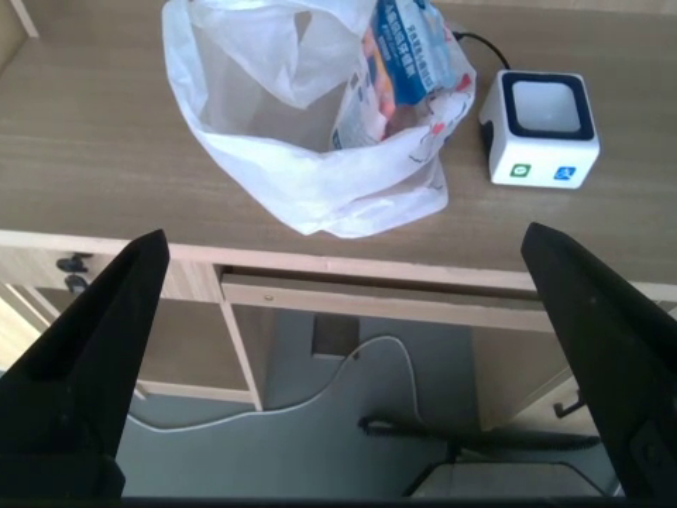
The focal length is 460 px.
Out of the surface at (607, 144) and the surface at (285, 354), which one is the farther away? surface at (285, 354)
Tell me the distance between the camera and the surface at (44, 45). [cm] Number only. 60.7
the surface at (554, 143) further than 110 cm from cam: No.
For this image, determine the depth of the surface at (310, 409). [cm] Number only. 105.6
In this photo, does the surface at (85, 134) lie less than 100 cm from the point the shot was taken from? Yes.
